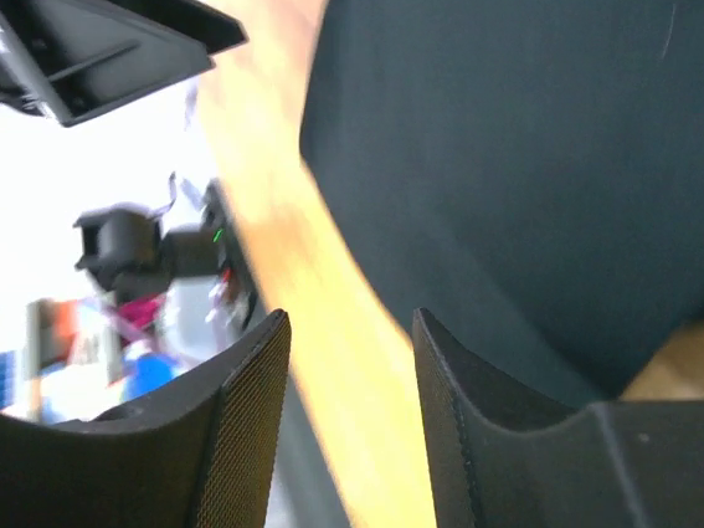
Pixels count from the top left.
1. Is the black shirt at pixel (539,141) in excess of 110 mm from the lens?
Yes.
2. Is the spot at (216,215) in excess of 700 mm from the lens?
No.
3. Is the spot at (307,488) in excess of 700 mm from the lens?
No.
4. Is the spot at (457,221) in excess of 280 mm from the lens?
No.
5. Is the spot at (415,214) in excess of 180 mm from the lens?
Yes.
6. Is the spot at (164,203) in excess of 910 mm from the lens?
No.
